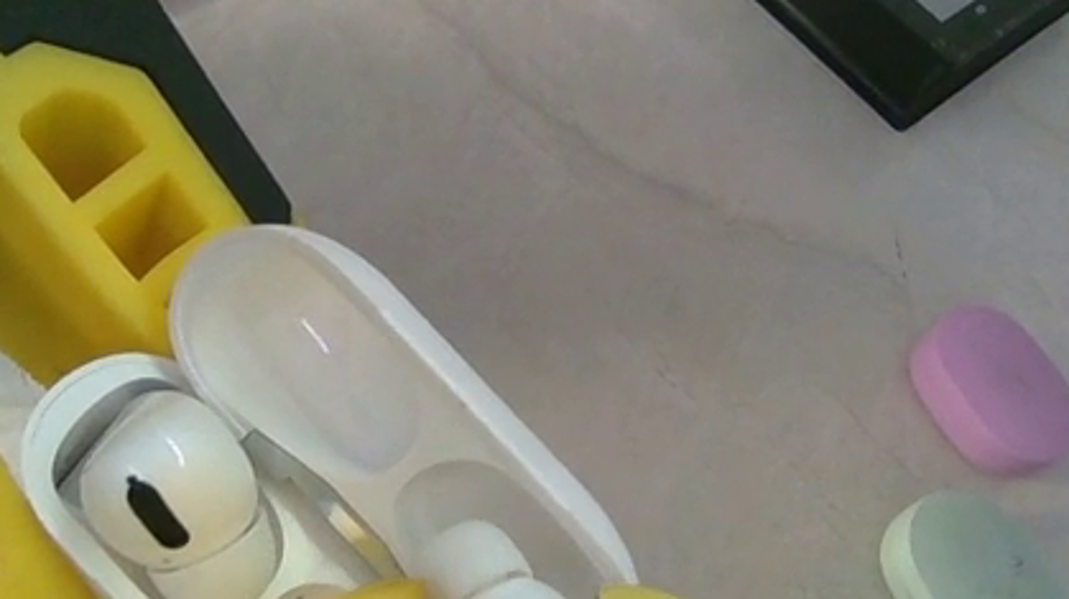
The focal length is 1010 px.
For my lab report, what is the width of the white earbud near (172, 500), in millimeters?
=> 14 mm
Find the depth of the white earbud near (172, 500). Report lengths in millimeters.
=> 92 mm
I need the length of the white earbud near (172, 500). Report lengths in millimeters.
=> 21 mm
